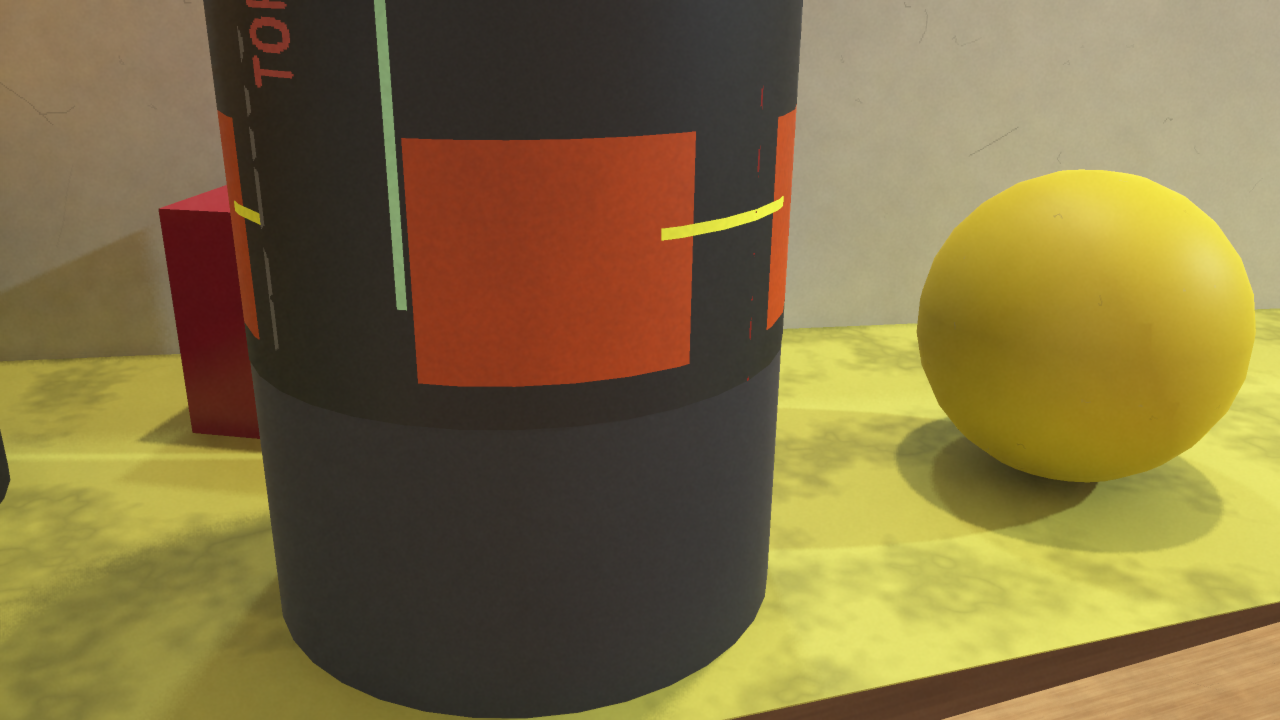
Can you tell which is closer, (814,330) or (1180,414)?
(1180,414)

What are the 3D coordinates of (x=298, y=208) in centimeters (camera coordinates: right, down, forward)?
(-3.8, -1.7, 11.6)

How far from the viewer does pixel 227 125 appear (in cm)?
12.3

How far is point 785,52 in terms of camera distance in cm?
12.5

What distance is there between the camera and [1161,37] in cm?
26.7

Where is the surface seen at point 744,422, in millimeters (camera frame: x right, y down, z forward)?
(14, 8, 136)

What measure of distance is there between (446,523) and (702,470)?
0.03m

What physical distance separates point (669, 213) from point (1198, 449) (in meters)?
0.15

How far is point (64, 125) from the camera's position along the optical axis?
9.21 inches

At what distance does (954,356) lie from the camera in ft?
0.60

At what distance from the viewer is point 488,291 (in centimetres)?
11.3

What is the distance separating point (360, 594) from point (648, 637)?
37 mm

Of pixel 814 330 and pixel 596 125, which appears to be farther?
pixel 814 330

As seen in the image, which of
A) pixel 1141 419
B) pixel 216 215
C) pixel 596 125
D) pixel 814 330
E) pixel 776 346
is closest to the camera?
pixel 596 125

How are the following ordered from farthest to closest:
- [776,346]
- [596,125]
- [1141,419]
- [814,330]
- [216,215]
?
[814,330] > [216,215] > [1141,419] > [776,346] > [596,125]

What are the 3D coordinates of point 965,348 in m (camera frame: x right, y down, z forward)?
(0.056, -0.002, 0.179)

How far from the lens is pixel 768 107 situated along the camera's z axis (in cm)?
12.3

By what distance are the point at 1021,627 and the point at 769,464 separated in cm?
4.4

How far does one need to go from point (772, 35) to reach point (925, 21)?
0.501 ft

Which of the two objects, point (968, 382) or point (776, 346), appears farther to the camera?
point (968, 382)

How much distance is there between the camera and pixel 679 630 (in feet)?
0.45

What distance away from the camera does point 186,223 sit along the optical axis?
196 millimetres

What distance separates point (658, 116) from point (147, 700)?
9.9 centimetres
